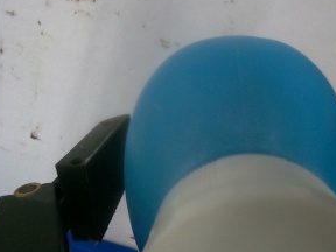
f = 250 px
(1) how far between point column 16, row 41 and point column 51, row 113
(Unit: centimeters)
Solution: about 6.4 centimeters
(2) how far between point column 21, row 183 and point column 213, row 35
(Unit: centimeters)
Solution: about 22.3 centimeters
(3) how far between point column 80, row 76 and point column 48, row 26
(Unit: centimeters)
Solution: about 4.6 centimeters
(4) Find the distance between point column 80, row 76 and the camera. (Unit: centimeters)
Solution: about 22.1 centimeters
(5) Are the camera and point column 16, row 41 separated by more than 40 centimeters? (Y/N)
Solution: N
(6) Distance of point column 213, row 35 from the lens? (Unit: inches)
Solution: about 7.7 inches
